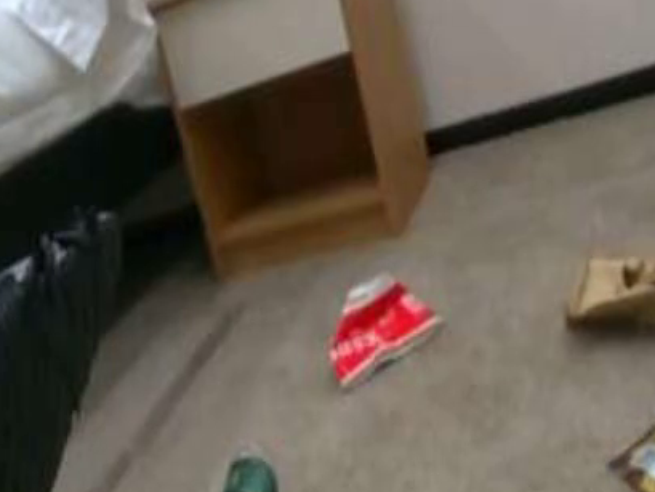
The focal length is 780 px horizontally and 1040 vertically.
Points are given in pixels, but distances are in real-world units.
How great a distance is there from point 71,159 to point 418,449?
0.853 meters

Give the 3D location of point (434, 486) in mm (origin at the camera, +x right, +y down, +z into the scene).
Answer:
(117, 194, 828)

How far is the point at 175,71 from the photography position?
152.1 cm

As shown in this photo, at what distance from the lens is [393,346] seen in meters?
1.083

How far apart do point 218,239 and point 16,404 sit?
1.524 metres

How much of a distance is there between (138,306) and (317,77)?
1.763ft

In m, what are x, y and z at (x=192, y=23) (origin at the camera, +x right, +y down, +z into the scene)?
(-0.251, -0.317, 1.482)

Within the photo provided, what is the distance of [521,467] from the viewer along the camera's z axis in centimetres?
80.0

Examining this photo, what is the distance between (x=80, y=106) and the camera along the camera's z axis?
1.324m

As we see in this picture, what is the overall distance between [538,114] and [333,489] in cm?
103.1

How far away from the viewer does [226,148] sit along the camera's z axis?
1.673 metres

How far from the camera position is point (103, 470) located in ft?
3.700

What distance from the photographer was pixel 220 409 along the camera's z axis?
3.788ft

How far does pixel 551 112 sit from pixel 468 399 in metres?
0.898

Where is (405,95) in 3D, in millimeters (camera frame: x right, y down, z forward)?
(170, -241, 1641)

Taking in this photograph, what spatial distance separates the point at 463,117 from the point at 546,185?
14.96 inches

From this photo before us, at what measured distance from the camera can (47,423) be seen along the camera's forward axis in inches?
3.88

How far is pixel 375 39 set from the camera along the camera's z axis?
1520mm
